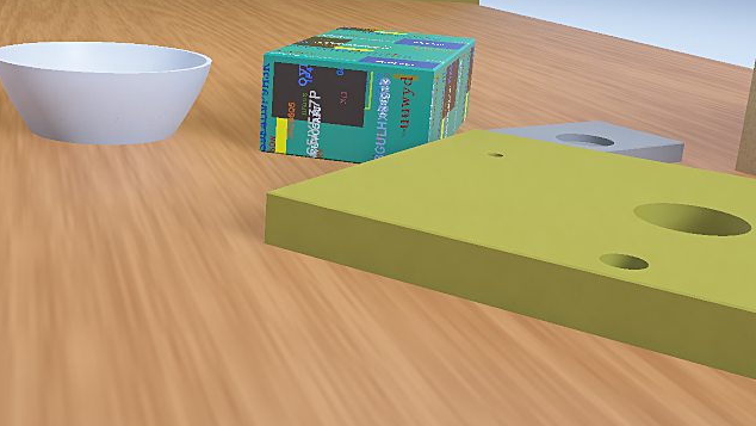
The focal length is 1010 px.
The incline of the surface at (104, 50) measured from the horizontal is 74 deg.
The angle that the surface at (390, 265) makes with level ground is 90 deg.
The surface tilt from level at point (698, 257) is 0 deg.
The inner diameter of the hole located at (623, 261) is 0.011 meters.
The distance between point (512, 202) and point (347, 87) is 0.111 meters.
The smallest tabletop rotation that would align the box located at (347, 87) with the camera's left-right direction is 78 deg.
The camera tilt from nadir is 74 deg.
